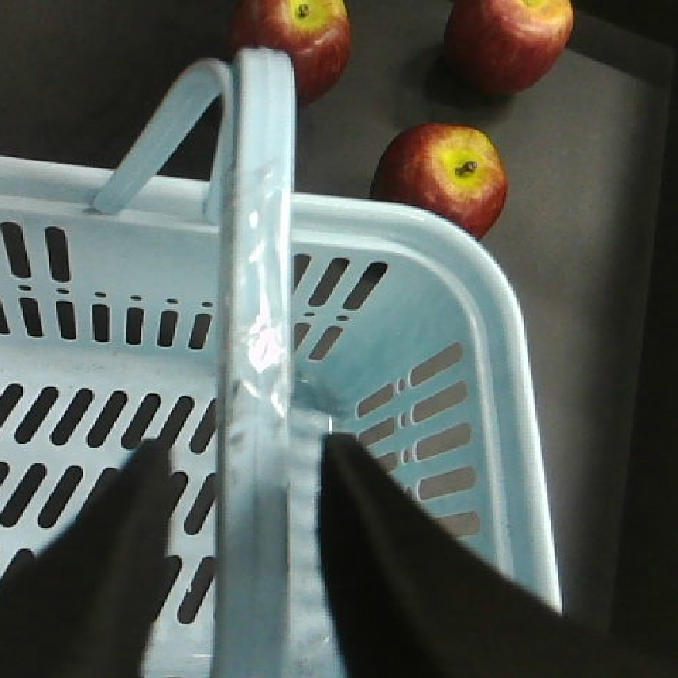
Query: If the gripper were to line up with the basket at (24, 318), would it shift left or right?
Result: left
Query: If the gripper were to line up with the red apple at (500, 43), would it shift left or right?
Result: right
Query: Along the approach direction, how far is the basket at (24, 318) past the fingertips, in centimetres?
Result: 22.5 cm
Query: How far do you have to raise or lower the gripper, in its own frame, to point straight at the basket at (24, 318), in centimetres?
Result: down: 6.0 cm
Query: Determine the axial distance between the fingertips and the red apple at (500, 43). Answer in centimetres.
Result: 38.0 cm
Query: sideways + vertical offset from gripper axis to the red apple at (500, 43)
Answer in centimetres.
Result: right: 16.9 cm, up: 6.6 cm
